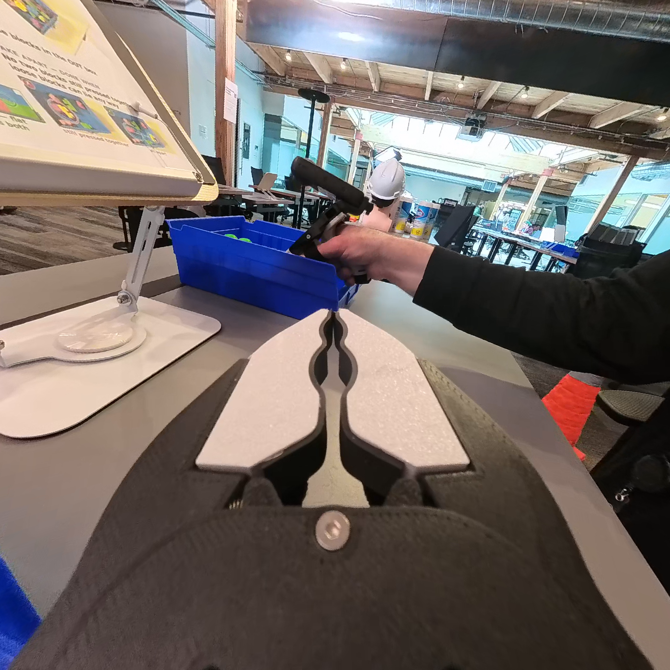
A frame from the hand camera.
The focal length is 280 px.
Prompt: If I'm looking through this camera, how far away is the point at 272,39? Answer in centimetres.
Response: Roughly 357.7 cm.

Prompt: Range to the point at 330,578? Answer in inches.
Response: 1.7 in from the camera.

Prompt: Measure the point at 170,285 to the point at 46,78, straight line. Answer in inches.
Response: The distance is about 11.1 in.

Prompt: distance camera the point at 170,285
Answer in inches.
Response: 18.5 in, roughly.

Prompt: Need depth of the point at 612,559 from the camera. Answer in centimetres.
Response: Approximately 20.2 cm.

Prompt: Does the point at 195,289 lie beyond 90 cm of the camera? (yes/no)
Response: No.

